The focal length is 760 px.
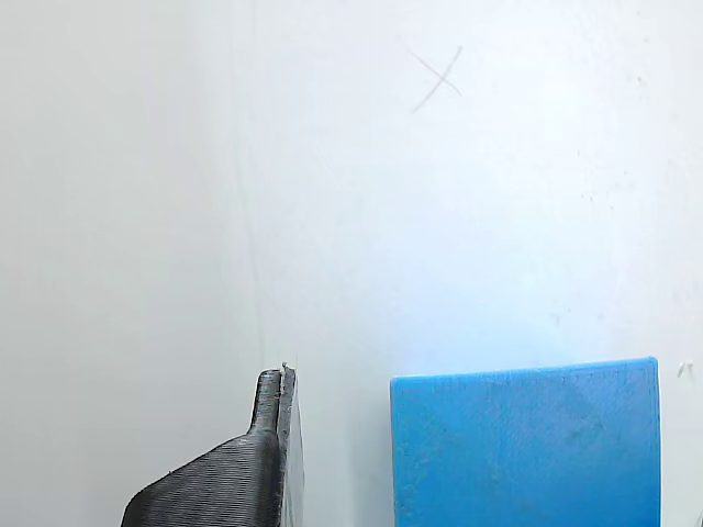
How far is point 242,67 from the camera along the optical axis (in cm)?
20.8

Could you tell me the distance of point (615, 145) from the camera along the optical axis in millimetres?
201

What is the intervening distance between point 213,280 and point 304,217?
0.029 meters

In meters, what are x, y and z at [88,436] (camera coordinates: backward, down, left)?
(-0.187, 0.046, 0.077)

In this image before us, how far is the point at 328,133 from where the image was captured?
20.3 centimetres

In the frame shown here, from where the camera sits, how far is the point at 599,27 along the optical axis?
20.8 centimetres

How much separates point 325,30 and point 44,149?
0.091 meters

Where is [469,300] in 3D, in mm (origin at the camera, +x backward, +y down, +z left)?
(-194, 9, -25)

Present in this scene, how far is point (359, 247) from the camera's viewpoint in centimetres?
19.7

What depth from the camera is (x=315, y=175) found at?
0.201 m

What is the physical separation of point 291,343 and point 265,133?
0.058m

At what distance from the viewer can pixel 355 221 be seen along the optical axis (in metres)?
0.198

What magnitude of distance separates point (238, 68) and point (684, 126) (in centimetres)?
13.1

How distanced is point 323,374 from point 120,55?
0.113m

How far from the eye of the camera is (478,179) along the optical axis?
0.200 metres

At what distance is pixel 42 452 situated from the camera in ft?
0.608

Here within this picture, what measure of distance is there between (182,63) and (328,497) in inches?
5.06

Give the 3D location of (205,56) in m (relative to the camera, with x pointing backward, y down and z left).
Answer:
(-0.209, -0.061, 0.048)
